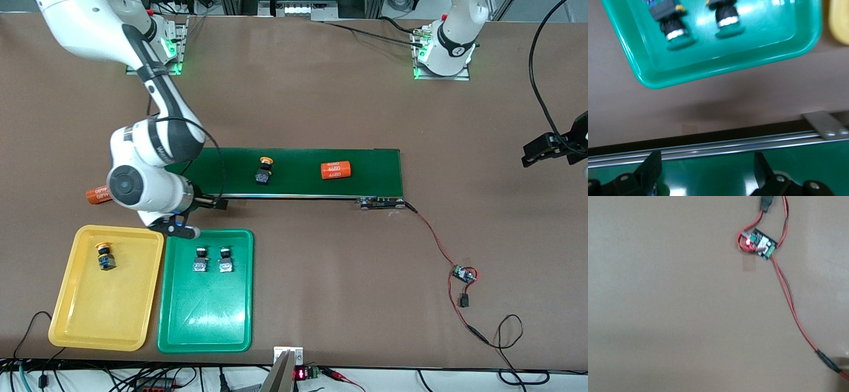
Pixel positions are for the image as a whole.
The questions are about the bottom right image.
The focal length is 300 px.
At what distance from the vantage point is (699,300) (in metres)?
0.555

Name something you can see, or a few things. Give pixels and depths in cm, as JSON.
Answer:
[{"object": "small circuit board", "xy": [759, 242], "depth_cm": 53.4}]

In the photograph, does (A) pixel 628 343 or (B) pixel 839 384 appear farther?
(A) pixel 628 343

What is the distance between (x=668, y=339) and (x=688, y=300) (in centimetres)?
8.1

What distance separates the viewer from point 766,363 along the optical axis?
54.1cm

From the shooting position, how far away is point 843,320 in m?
0.527

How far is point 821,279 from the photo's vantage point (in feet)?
1.744

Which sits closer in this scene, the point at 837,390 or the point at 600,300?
the point at 837,390

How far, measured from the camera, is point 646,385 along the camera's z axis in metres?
0.564

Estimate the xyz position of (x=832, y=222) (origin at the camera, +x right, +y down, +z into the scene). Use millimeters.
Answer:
(202, -127, 531)

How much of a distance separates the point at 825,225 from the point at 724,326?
25.6 cm

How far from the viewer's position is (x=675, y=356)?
55.9cm

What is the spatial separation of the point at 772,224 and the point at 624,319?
0.315 metres

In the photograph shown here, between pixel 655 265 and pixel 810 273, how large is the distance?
0.279 metres

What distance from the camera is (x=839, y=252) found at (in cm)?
52.9

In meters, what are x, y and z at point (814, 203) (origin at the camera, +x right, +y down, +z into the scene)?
(0.170, -0.159, 0.534)

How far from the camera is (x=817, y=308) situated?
20.94 inches
